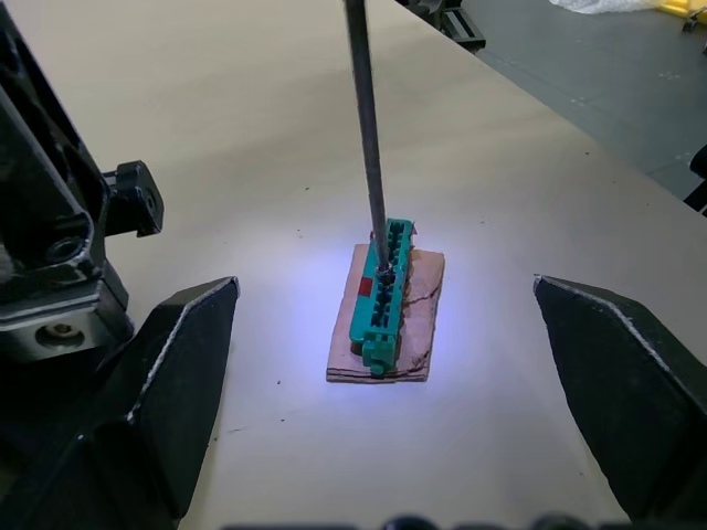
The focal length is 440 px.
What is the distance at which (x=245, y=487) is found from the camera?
0.100m

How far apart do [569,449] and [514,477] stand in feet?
0.049

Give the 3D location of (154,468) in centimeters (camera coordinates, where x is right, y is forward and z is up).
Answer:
(-2.9, 6.1, -2.9)

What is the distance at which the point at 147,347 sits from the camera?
6.8cm

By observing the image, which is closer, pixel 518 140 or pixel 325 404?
pixel 325 404

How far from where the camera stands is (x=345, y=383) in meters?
0.118

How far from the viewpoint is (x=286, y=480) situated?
0.100 metres

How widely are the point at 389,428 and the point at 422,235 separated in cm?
7.3

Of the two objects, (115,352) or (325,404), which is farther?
(325,404)

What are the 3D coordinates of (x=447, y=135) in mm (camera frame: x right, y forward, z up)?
(46, 207, 62)

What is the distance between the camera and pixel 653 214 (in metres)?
0.154

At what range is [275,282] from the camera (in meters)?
0.144

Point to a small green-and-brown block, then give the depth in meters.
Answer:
(381, 304), 0.123 meters

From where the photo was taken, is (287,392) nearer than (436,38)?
Yes

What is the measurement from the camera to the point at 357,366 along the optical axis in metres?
0.120

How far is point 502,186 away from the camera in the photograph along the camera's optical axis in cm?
17.4

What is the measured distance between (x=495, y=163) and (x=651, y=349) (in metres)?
0.133

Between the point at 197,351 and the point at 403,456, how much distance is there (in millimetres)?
56
